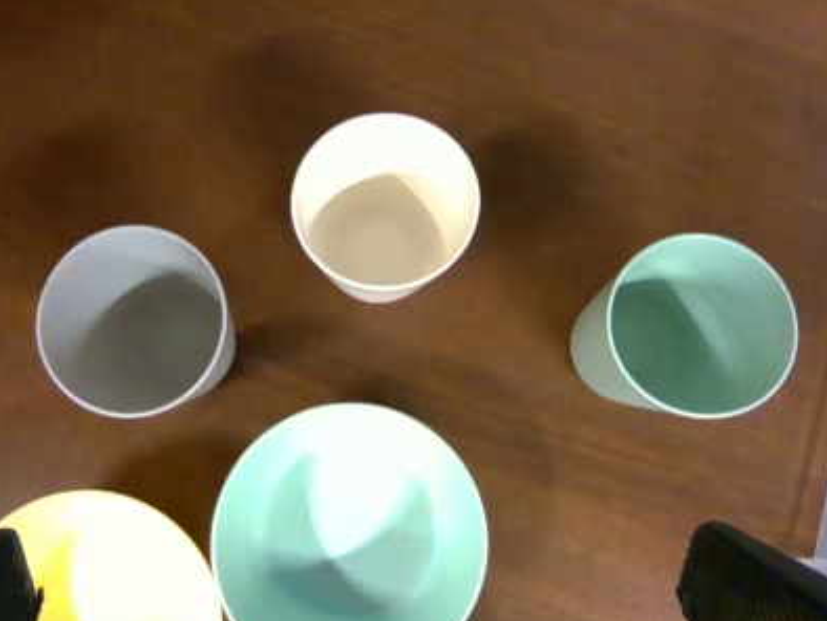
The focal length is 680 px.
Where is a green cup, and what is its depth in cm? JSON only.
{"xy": [351, 531], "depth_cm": 34.0}
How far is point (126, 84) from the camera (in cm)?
38.2
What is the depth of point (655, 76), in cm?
38.3
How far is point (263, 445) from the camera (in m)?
0.31
